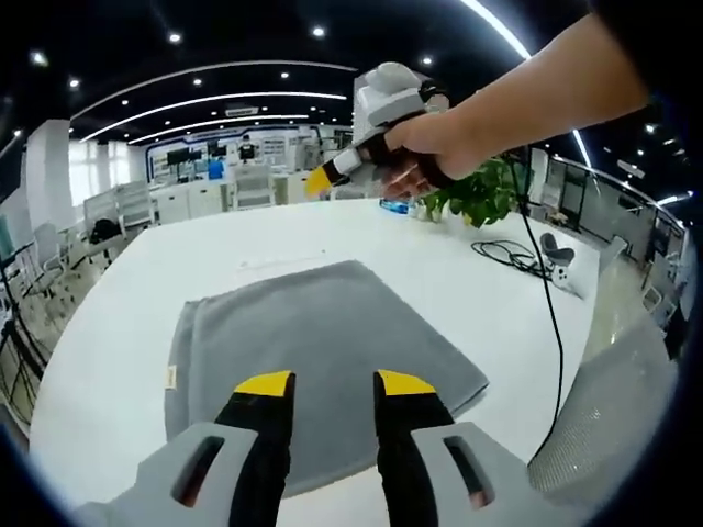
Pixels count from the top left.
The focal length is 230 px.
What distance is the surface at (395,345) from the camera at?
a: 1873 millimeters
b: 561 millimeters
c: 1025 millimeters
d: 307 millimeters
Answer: d
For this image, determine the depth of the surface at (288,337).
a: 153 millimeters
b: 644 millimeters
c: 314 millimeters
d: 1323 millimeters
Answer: c
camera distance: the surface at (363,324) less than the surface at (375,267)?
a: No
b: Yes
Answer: b
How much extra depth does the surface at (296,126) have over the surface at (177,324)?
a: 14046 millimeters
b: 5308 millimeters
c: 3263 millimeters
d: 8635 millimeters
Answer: b
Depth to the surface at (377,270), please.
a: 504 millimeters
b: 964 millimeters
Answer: a
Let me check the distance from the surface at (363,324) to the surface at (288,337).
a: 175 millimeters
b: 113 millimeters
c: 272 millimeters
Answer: b
